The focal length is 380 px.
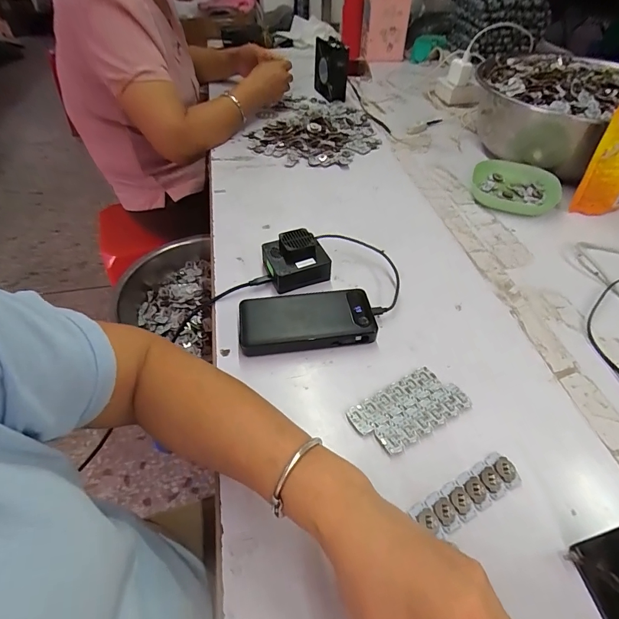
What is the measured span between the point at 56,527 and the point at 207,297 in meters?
0.657

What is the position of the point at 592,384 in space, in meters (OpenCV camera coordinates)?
(0.312, 0.083, 0.416)

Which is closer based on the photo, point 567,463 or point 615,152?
point 567,463

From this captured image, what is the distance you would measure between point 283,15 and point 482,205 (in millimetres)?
1362

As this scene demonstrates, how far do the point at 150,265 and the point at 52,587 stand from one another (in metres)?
0.807

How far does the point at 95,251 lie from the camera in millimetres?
1658

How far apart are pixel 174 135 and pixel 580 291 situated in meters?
0.777

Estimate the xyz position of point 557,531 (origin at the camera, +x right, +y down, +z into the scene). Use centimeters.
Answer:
(20.9, 18.7, 31.8)

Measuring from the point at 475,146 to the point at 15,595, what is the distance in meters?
0.951

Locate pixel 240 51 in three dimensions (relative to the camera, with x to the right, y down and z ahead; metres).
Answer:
(-0.179, -0.671, 0.984)

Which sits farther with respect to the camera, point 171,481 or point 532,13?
point 532,13

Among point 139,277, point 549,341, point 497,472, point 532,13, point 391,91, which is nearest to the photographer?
point 497,472

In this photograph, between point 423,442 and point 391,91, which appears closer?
point 423,442

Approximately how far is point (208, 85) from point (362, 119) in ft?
1.549

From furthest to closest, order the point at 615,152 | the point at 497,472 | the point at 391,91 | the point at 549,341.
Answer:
the point at 391,91 > the point at 615,152 > the point at 549,341 > the point at 497,472

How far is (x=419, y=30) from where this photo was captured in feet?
4.560

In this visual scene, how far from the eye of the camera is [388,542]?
21.3 centimetres

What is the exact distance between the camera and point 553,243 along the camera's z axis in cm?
58.5

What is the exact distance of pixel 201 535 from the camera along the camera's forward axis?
0.464 metres

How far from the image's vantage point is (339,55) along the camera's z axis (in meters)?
0.977

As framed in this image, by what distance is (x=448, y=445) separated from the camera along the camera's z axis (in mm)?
363

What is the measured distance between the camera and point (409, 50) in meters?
1.341

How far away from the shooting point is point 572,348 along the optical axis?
45.2cm
